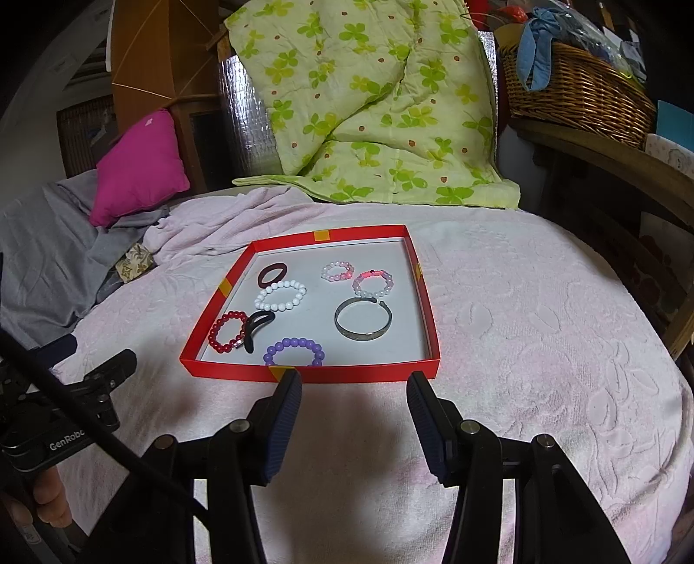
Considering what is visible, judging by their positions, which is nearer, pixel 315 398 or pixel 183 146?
pixel 315 398

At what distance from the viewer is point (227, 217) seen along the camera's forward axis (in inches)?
20.60

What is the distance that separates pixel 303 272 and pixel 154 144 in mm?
737

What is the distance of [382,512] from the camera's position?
0.149 meters

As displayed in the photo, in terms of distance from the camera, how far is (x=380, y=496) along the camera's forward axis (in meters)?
0.159

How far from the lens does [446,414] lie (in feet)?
0.265

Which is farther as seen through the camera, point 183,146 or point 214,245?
point 183,146

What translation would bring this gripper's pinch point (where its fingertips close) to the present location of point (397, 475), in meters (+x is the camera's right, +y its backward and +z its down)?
(0.033, -0.041, 0.091)

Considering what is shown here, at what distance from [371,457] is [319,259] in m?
0.296

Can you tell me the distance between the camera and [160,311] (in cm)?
36.7

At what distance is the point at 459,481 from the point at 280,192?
2.092 ft

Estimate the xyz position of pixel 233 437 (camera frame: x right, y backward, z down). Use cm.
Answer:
(-3.6, -6.9, 4.0)

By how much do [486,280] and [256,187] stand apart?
63.3cm

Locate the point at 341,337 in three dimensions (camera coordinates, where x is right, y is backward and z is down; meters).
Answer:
(-0.011, -0.280, 0.033)

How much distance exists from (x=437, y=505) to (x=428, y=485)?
1.8 cm

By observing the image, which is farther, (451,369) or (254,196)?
(254,196)

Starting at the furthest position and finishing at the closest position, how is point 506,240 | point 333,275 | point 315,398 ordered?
point 506,240
point 333,275
point 315,398

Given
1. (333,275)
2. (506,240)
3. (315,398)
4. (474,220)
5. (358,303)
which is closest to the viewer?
(315,398)

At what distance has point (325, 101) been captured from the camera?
0.646m

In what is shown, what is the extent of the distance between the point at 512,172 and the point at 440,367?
0.914 m

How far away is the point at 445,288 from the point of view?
331 mm

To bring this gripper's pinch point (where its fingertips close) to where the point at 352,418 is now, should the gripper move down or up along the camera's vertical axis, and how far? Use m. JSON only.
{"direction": "down", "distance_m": 0.059}

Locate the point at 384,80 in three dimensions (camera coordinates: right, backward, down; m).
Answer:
(0.101, -0.603, -0.697)

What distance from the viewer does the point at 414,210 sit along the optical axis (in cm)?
55.6

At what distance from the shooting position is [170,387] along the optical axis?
0.251 metres

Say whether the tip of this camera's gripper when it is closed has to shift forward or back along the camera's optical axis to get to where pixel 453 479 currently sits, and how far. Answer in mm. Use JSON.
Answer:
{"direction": "back", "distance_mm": 67}

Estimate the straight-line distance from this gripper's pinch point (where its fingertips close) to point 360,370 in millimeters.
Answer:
96
